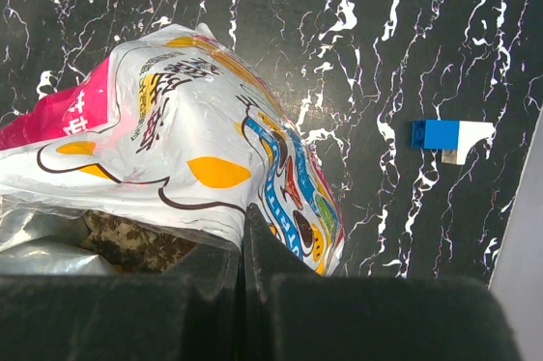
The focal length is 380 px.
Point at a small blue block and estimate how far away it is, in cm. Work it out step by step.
Location: (438, 134)
Edge pixels: (435, 120), (435, 149)
Size in pixels = 149 - 120 = 29 px
True size: about 3.2 cm
Distance from the camera = focal length * true size / size in pixels = 380 * 3.2 / 29 = 41.9 cm
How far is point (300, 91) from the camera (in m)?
0.44
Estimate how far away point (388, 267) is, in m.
0.46
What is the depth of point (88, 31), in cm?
42.0
